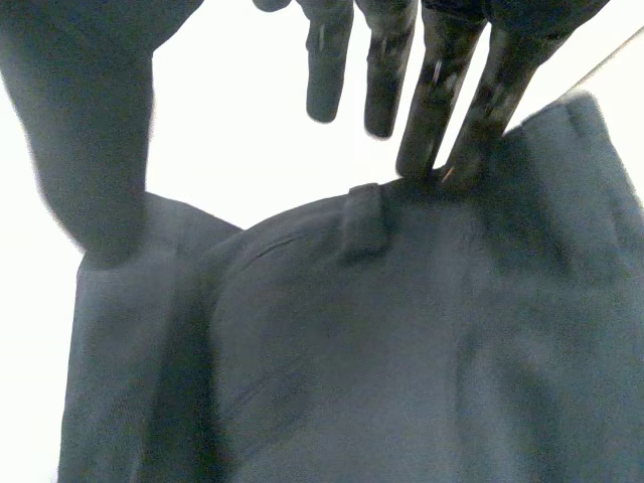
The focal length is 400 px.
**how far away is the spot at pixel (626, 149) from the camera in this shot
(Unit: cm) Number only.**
62.8

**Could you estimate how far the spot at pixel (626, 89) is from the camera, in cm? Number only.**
65.6

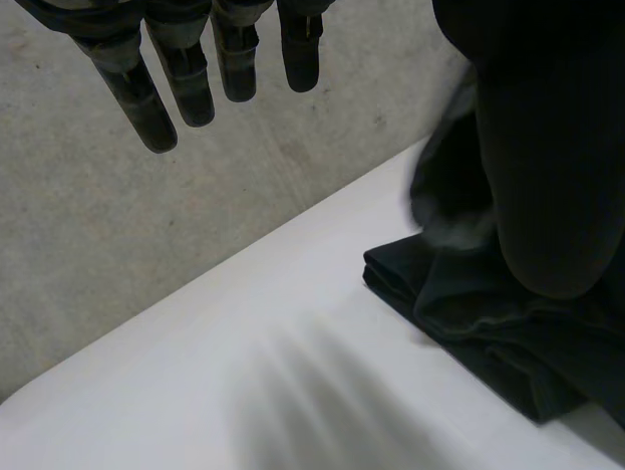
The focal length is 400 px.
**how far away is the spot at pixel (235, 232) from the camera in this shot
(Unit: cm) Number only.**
68.0

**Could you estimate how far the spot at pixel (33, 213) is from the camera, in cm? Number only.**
56.3

